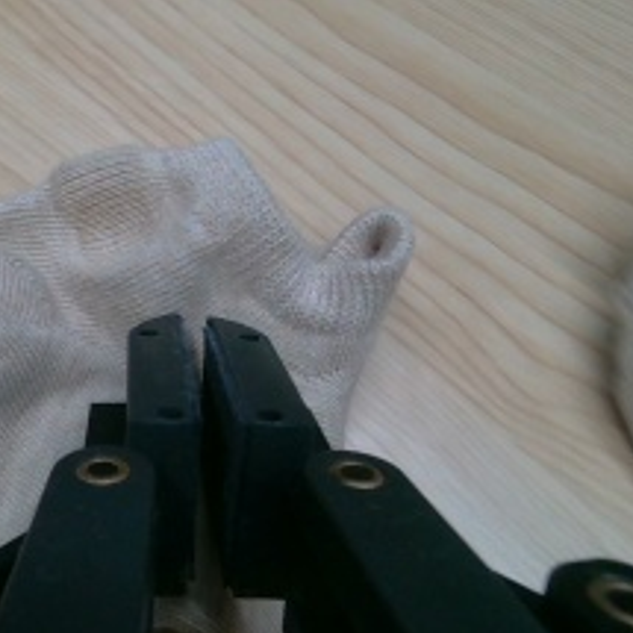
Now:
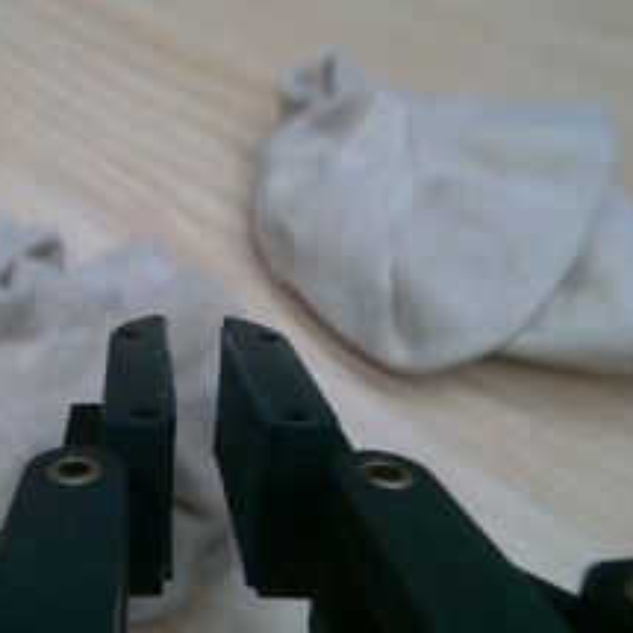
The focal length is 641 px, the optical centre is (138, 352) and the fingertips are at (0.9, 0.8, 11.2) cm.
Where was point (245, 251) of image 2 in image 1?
[601, 413]
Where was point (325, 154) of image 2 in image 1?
out of view
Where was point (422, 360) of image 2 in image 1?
out of view
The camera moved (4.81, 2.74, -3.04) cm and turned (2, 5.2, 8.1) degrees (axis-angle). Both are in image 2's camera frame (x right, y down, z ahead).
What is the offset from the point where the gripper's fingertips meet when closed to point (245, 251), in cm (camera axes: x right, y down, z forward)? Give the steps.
Match in image 1: (601, 413)
Lens distortion: small
Corrected for the turn = (601, 413) rotated by (-2, -5.2, -8.1) degrees = (524, 373)
Parallax in x = 524 - 245 = 279 px
Pixels from centre = 524 - 138 = 386 px
Depth = (focal length * move right - pixels from centre * move ahead) / parallax = (641 * 4.81 - 386 * (-3.04)) / 279 = (3083.21 - (-1173.44)) / 279 = 4256.65 / 279 = 15.3 cm
Right of the camera = (x - centre x) * depth / focal length = (245 - 138) * 15.3 / 641 = 2.6 cm
Down from the camera = (y - centre y) * depth / focal length = (251 - 352) * 15.3 / 641 = -2.4 cm
Offset = (right, down, depth) - fingertips = (2.6, -2.4, 15.3) - (0.9, 0.8, 11.2) = (1.7, -3.2, 4.1) cm
Would the fingertips close on that exact spot? no
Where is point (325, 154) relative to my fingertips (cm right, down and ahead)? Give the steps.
Match in image 1: out of view, so can't triangulate
Depth: about 14.9 cm
Right of the camera = (x - centre x) * depth / focal length = (325 - 138) * 14.9 / 641 = 4.3 cm
Down from the camera = (y - centre y) * depth / focal length = (154 - 352) * 14.9 / 641 = -4.6 cm
Offset = (right, down, depth) - fingertips = (4.3, -4.6, 14.9) - (0.9, 0.8, 11.2) = (3.4, -5.4, 3.7) cm
Would the fingertips close on that exact spot? no
